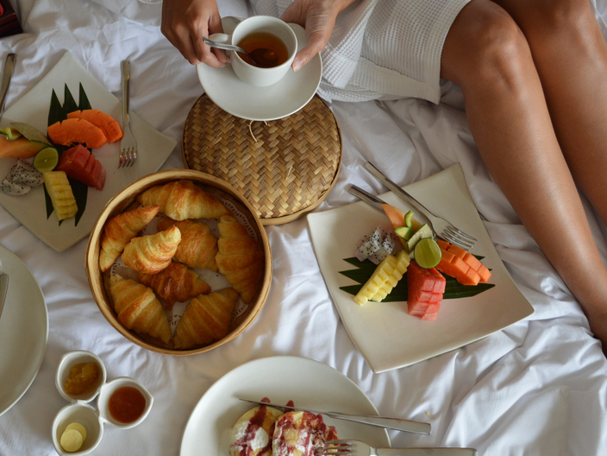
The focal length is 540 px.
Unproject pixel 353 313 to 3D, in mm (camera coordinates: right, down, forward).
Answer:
(93, 168, 1124)

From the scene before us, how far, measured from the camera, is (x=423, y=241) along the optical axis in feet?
3.76

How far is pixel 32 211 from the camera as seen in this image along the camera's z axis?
1.06m

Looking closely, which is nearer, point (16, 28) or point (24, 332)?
point (24, 332)

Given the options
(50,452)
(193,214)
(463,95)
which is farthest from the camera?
(463,95)

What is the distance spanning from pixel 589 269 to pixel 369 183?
1.49ft

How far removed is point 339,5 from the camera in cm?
114

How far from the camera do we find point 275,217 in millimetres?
1138

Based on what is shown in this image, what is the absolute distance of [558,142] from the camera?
1.23 meters

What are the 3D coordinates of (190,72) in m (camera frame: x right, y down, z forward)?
(-0.27, -0.37, 1.26)

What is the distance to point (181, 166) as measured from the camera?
1.20m

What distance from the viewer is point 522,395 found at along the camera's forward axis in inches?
42.8

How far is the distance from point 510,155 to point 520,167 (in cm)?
3

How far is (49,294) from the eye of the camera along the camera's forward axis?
1011 millimetres

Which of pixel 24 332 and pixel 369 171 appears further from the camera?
pixel 369 171

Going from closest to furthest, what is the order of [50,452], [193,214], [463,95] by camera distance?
[50,452]
[193,214]
[463,95]

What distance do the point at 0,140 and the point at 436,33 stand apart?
943 mm

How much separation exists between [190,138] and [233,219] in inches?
8.7

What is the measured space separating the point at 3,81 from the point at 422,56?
0.93 metres

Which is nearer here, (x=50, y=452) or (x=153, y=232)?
(x=50, y=452)

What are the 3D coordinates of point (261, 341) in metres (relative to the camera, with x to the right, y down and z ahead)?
(-0.08, 0.21, 1.04)

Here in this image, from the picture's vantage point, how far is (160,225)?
1.08 meters

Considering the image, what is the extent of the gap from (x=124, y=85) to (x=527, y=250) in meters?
0.95
